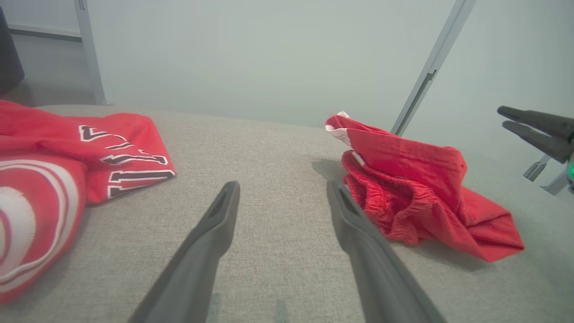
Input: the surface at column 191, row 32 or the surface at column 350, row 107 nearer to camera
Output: The surface at column 191, row 32.
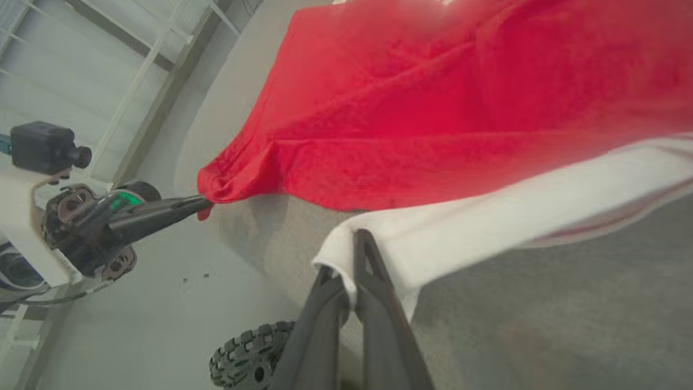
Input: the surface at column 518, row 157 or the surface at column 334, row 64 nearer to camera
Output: The surface at column 518, row 157.
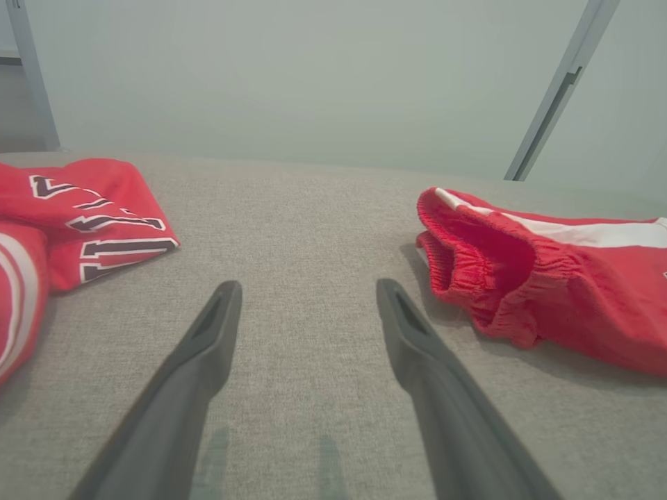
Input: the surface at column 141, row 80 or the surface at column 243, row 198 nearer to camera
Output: The surface at column 243, row 198.
